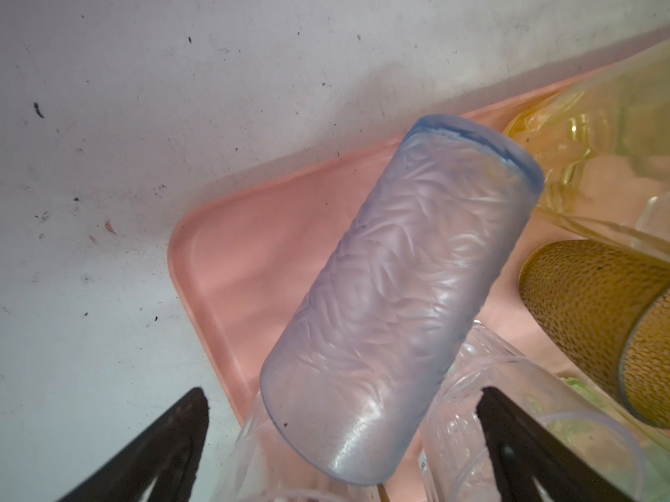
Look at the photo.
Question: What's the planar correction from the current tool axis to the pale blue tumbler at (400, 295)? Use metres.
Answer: right 0.023, up 0.024

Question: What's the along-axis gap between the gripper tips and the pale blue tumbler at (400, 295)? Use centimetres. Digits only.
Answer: 2.7

